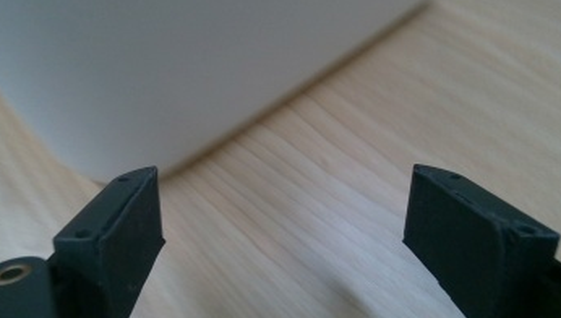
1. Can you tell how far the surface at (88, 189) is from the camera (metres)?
Approximately 0.141m.
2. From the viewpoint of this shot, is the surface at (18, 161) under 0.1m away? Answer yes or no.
no
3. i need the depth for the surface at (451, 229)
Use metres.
Roughly 0.077m.
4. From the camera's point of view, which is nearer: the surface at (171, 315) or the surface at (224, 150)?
That would be the surface at (171, 315).
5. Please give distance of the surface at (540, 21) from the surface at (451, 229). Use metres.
roughly 0.218m
